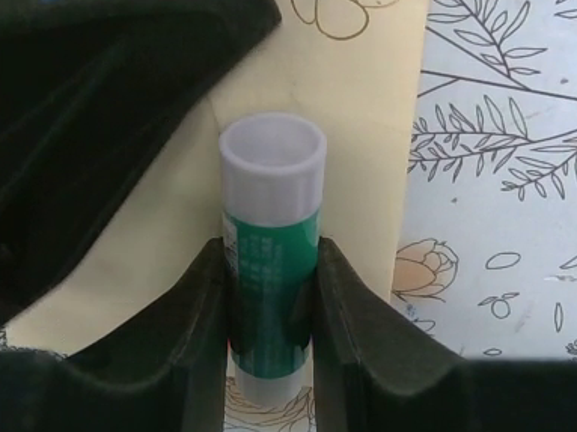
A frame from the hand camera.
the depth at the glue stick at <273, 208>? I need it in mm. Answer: approximately 104 millimeters
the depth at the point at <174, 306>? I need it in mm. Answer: approximately 101 millimeters
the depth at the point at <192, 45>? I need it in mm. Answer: approximately 112 millimeters
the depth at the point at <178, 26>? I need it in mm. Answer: approximately 107 millimeters
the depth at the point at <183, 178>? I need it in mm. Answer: approximately 149 millimeters
